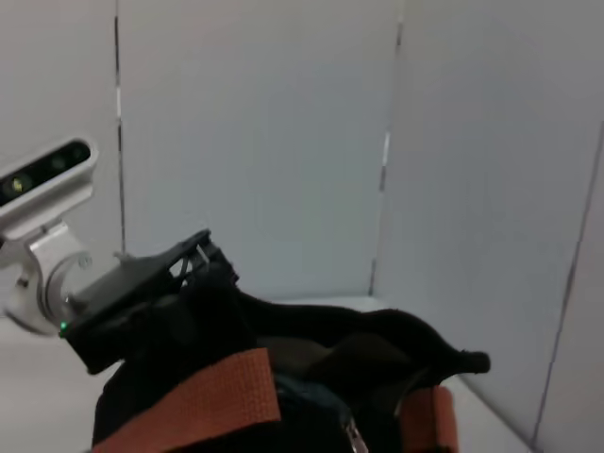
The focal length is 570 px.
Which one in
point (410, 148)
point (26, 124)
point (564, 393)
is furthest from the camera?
point (410, 148)

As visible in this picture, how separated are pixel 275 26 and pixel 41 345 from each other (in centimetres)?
52.9

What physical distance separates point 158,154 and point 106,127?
0.246 ft

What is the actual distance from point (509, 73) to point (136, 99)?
0.472 meters

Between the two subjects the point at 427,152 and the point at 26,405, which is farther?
the point at 427,152

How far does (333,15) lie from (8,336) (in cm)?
62.6

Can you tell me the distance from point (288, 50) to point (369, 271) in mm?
389

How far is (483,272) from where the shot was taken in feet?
2.332

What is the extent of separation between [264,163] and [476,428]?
460 mm

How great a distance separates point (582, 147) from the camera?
1.856ft

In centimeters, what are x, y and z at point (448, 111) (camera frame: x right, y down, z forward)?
(18.6, -15.4, 76.2)

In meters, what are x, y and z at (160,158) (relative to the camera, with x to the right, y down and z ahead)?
(-0.207, -0.098, 0.805)

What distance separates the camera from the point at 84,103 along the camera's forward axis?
751 mm

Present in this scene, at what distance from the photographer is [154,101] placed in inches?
30.64

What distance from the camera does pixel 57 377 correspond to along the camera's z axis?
686 mm

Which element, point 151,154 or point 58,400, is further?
point 151,154

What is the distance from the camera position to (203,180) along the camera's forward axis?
0.835m

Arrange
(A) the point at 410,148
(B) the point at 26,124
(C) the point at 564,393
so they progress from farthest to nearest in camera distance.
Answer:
(A) the point at 410,148
(B) the point at 26,124
(C) the point at 564,393

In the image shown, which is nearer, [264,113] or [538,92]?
[538,92]

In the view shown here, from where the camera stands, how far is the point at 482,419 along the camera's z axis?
678 millimetres

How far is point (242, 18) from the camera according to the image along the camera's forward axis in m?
0.781

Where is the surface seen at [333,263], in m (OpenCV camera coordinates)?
(0.042, 0.060, 0.952)

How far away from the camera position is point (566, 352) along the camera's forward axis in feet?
1.955
